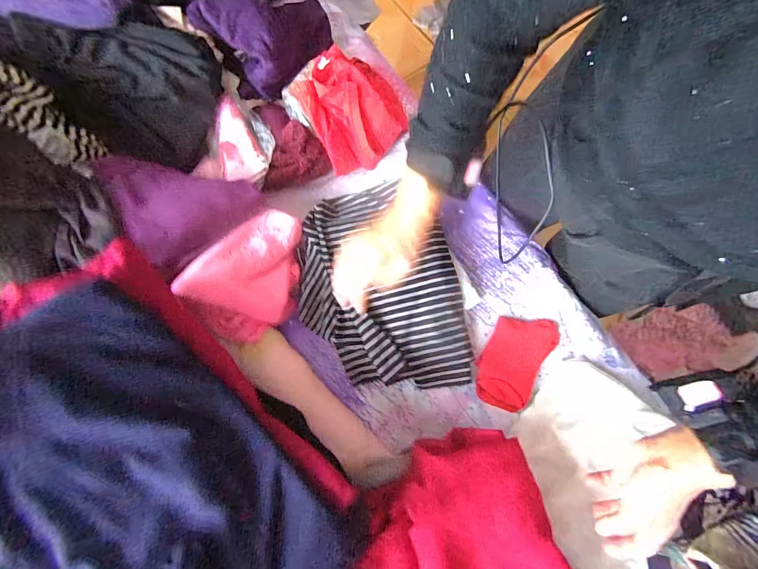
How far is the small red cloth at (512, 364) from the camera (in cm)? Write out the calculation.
Edges: (543, 319), (499, 408)
Physical span ≈ 15.5 cm
Apparent span = sqrt((543 - 499)^2 + (408 - 319)^2) = 99 px
Focal length ≈ 350 px
Depth = focal length * physical span / apparent span = 350 * 15.5 / 99 = 54.8 cm
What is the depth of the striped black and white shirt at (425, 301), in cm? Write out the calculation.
Edges: (387, 181), (387, 385)
Physical span ≈ 32.3 cm
Apparent span = 385 - 181 = 204 px
Depth = focal length * physical span / apparent span = 350 * 32.3 / 204 = 55.4 cm
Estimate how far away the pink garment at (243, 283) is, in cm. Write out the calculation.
Edges: (187, 304), (298, 221)
Physical span ≈ 20.4 cm
Apparent span = sqrt((298 - 187)^2 + (304 - 221)^2) = 139 px
Depth = focal length * physical span / apparent span = 350 * 20.4 / 139 = 51.4 cm
